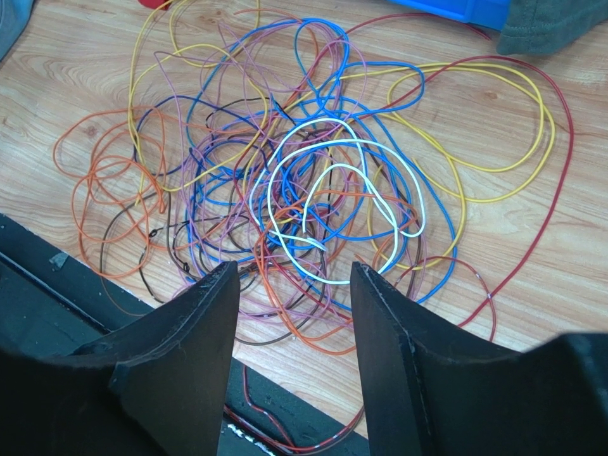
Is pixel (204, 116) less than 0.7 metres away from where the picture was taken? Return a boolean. true
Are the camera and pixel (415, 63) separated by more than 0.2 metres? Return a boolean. true
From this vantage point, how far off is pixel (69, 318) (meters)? Approximately 0.349 metres.
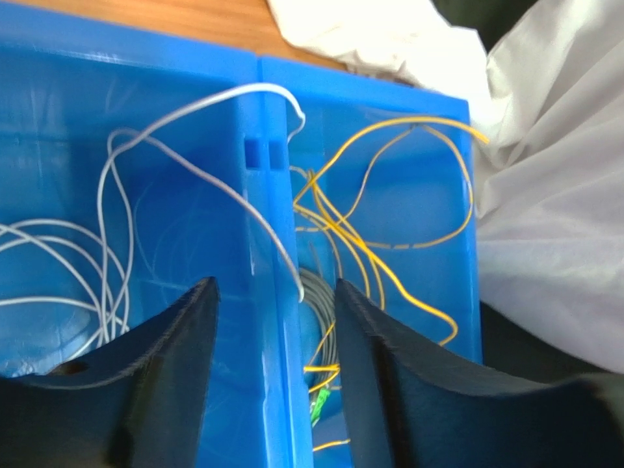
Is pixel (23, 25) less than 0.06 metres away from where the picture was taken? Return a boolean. false
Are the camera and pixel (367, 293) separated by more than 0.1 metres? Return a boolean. true
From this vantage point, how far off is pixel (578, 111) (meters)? Approximately 0.324 metres.
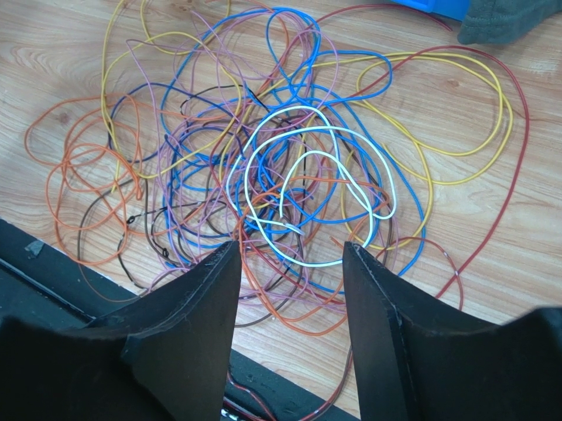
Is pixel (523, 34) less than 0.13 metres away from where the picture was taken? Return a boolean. false
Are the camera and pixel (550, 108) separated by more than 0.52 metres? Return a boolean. false
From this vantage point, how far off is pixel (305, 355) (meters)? Approximately 0.271 metres.
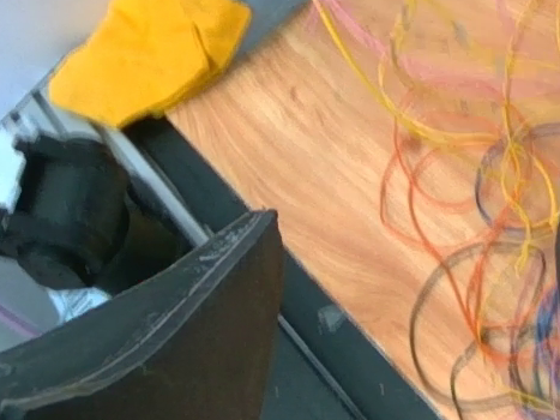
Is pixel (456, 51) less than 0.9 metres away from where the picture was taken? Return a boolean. true
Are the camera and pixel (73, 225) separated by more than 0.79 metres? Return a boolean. false
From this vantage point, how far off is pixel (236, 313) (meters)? Approximately 0.120 metres.
